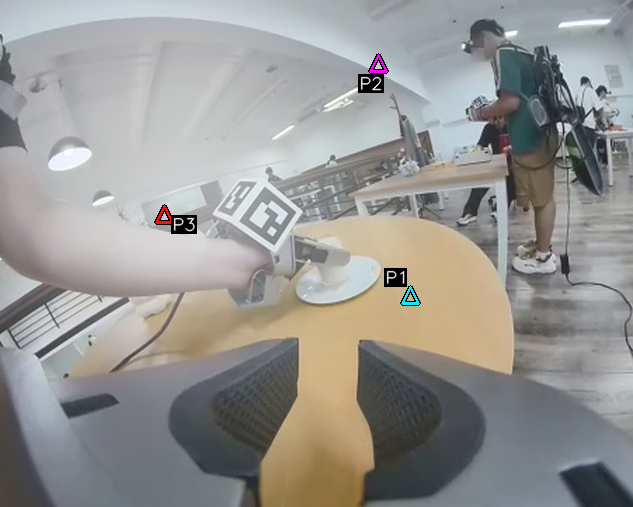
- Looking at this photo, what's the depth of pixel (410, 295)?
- About 0.3 m.
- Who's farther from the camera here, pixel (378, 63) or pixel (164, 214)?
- Pixel (164, 214).
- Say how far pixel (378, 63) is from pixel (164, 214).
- About 6.5 m.
